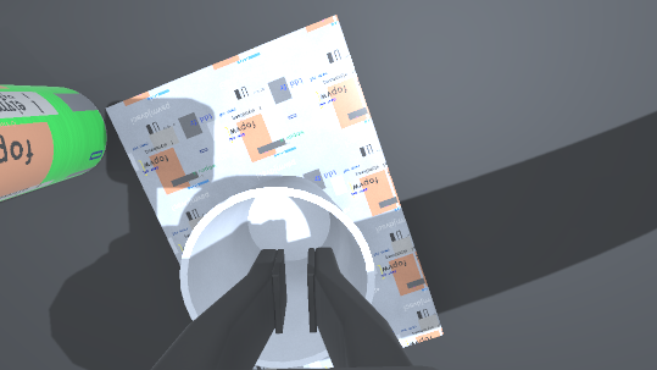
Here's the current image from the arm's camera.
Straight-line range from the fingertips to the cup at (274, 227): 8 cm.
